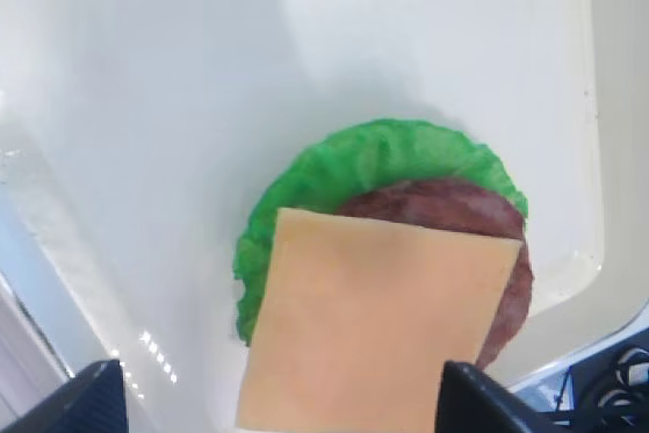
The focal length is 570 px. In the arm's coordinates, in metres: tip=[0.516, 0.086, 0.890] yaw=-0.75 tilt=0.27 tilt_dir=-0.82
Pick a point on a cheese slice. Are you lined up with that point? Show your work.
Cheese slice: at (372, 302)
Spot straight below the gripper: (203, 223)
Offset right in the image ≈ 0.045 m
Offset up in the image ≈ -0.013 m
Image right, in the arm's axes = (cos(yaw), sin(yaw)) = (cos(-0.75), sin(-0.75)) = (0.732, -0.682)
Image up, in the arm's axes = (-sin(yaw), cos(yaw)) = (0.682, 0.732)
Move = offset right × image right + offset up × image up = 0.045 × (0.732, -0.682) + (-0.013) × (0.682, 0.732) = (0.024, -0.040) m
Target = tip + move = (0.516, 0.086) + (0.024, -0.040) = (0.540, 0.046) m
Length of the move = √(0.024² + (-0.040)²) = 0.047 m
Lined up (within 0.02 m)? 0.047 ≥ 0.02, so no
